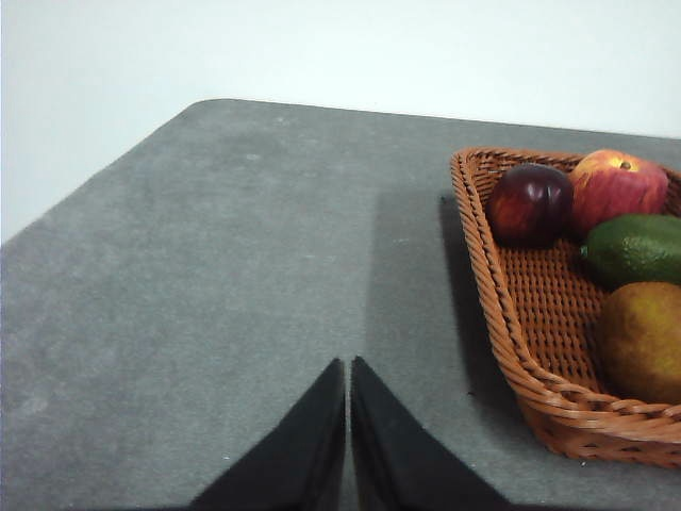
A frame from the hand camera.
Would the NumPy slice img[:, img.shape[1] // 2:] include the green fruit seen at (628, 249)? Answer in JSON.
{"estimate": "yes"}

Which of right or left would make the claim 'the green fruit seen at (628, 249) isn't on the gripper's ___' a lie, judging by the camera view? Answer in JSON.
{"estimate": "right"}

